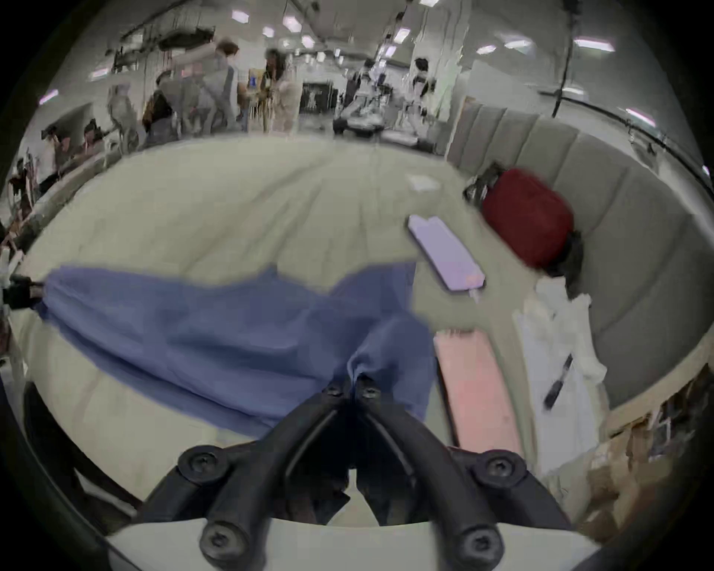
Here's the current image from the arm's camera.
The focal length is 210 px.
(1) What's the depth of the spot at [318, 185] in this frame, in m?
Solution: Looks like 0.395 metres.
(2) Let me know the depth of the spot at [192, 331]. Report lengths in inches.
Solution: Maybe 5.6 inches.
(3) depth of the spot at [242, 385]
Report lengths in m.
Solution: Roughly 0.132 metres from the viewpoint.
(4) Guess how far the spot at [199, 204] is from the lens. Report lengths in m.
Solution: The depth is 0.294 metres.
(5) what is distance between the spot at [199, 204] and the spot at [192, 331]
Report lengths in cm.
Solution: My estimate is 27.9 centimetres.
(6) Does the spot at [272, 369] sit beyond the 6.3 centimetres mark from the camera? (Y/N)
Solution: Y
